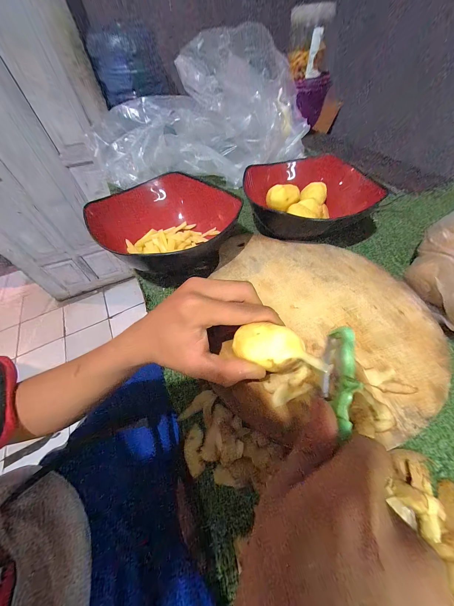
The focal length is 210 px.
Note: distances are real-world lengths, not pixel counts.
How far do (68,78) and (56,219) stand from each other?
27.08 inches

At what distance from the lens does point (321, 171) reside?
1.078 ft

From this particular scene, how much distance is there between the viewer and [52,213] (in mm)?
1234

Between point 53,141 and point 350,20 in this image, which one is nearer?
point 350,20

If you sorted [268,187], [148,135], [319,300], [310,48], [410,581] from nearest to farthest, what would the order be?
[410,581], [319,300], [268,187], [148,135], [310,48]

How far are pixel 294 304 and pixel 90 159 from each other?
131.5 centimetres

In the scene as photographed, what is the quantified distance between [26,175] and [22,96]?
1.097 feet

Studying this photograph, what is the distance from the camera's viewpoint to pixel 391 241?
300 millimetres

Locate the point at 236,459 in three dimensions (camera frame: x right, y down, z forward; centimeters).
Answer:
(0.7, 11.5, 15.3)

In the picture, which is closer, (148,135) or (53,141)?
(148,135)

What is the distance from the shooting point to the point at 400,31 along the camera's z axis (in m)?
0.457

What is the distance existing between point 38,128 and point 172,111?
1.085 m

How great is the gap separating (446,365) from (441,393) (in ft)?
0.093

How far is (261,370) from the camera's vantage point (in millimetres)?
155

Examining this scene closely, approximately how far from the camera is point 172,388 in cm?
19.7

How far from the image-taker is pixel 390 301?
0.716 ft

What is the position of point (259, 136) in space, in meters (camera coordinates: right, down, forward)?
(0.068, -0.347, 0.433)

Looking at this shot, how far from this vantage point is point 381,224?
32.4 cm

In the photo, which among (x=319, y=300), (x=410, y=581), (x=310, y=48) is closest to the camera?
(x=410, y=581)

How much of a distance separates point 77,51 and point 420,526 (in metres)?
1.558

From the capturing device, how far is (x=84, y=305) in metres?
1.647

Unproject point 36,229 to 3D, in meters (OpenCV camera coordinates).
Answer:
(-1.126, -0.430, 1.225)

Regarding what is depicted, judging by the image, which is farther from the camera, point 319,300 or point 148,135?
point 148,135
